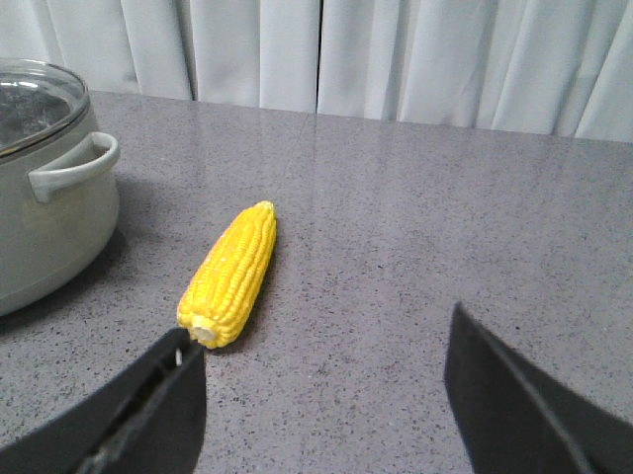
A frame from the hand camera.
To set a sponge in the same half of the image as the corn, should the robot put it in the left or right half?
Left.

Which side edge of the image is the pot located at [57, 188] close to, right or left?
Left.

To tow the pot located at [57, 188] further from the centre of the photo, which side of it should the rope be tied to, right or left?
Left.

Relative to the corn, is a rightward gripper move in the camera view a move toward or away from it?
Away from.

